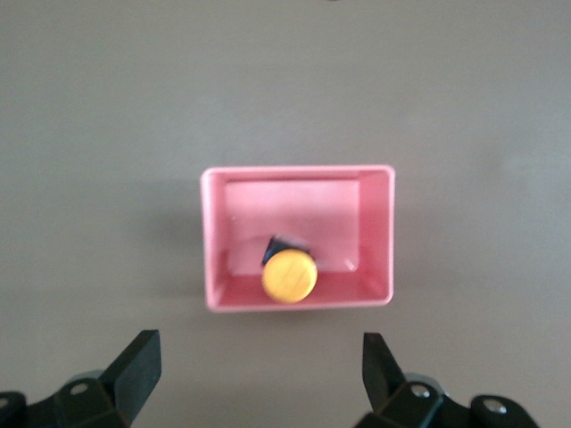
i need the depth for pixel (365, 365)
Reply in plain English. In camera coordinates, pixel (365, 365) has a depth of 14.1 centimeters.
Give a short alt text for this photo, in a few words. Robot gripper above a container holding a small object
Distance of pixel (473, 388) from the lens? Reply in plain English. Looking through the camera, pixel (473, 388) is about 35.8 centimeters away.
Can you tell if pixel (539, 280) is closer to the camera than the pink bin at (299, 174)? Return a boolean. false
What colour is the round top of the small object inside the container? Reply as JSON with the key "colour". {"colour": "yellow"}
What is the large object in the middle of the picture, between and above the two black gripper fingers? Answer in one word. Bin
